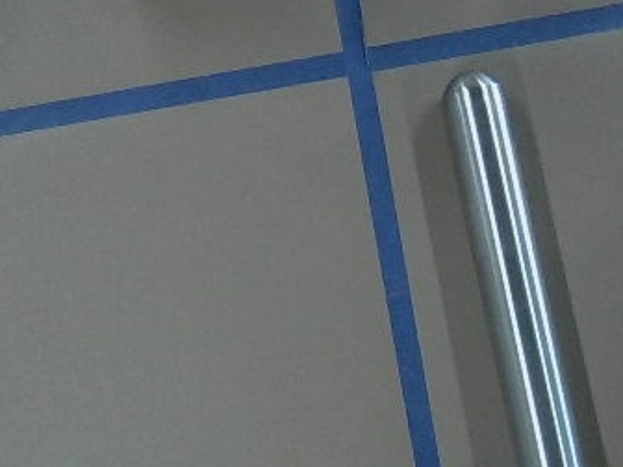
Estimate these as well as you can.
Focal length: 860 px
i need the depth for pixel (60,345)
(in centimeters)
approx. 34.1 cm
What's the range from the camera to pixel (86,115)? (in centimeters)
approx. 34.3 cm
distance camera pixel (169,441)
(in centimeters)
approx. 34.0 cm
